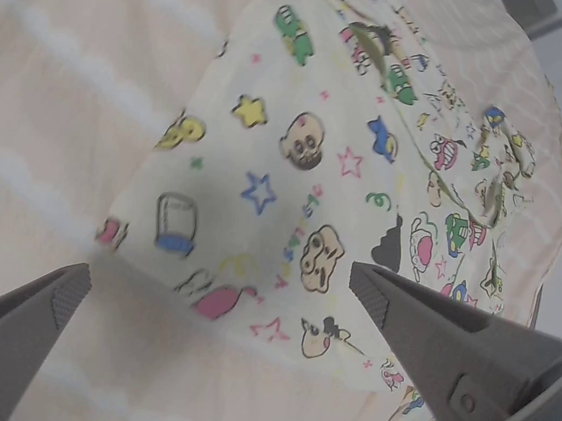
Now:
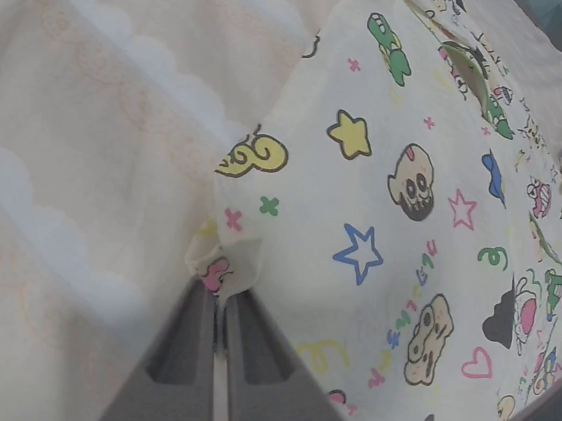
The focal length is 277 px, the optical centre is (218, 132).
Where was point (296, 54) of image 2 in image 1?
[209, 55]
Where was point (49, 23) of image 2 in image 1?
[19, 50]
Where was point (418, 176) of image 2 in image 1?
[307, 137]
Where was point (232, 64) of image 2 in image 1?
[156, 67]
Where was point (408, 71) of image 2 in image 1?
[311, 52]
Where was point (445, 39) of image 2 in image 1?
[353, 20]
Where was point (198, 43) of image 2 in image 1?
[130, 53]
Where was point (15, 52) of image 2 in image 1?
out of view
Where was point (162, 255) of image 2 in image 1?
[116, 203]
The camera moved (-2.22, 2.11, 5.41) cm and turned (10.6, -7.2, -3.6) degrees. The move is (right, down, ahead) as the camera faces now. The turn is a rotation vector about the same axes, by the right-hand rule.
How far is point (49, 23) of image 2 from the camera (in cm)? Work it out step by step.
Match in image 1: (19, 50)
Lens distortion: too large to triangulate
Estimated depth ≈ 10.9 cm
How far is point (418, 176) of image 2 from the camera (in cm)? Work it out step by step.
Match in image 1: (307, 137)
Lens distortion: too large to triangulate
Estimated depth ≈ 12.2 cm
